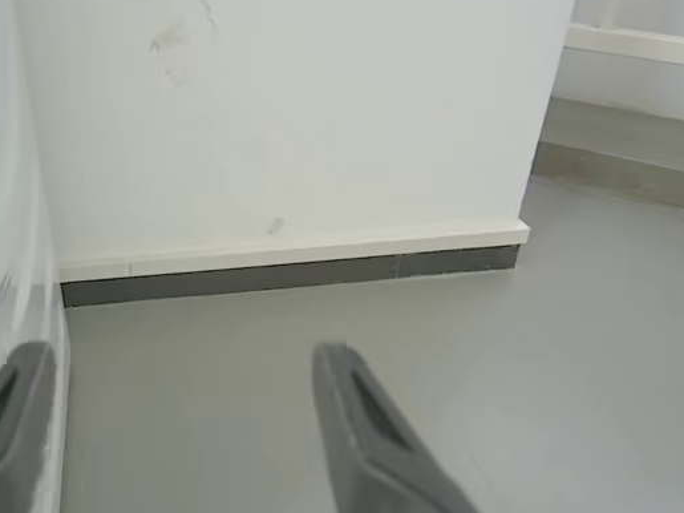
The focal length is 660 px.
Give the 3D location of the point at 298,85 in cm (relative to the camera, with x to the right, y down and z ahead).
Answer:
(-5.9, -21.6, 87.0)

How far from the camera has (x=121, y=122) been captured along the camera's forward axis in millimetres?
828

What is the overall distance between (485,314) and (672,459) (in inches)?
11.70

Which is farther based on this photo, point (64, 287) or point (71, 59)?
point (64, 287)

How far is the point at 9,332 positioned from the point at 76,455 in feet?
0.984

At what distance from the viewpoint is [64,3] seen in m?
0.742

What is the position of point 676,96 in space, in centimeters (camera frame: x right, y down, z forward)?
(67.5, -32.6, 160.0)

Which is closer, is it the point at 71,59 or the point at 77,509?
the point at 77,509

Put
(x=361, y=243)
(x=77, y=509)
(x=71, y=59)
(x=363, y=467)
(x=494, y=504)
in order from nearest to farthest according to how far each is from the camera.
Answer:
(x=363, y=467), (x=77, y=509), (x=494, y=504), (x=71, y=59), (x=361, y=243)

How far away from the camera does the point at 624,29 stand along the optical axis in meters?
1.552

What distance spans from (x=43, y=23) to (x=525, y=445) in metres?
0.738

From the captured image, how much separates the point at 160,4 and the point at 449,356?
571mm

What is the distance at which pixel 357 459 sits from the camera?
0.090 m

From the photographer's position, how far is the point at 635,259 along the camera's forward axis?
117.8 centimetres

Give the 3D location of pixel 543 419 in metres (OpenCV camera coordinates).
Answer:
(0.229, 0.191, 0.826)

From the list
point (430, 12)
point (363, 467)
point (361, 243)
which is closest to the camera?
point (363, 467)

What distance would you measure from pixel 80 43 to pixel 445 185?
0.530 m

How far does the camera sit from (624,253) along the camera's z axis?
3.934 feet

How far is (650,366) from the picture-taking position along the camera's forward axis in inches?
36.86

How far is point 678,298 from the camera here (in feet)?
3.565

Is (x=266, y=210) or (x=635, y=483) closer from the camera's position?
(x=635, y=483)

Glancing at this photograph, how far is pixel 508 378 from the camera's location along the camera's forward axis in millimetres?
886
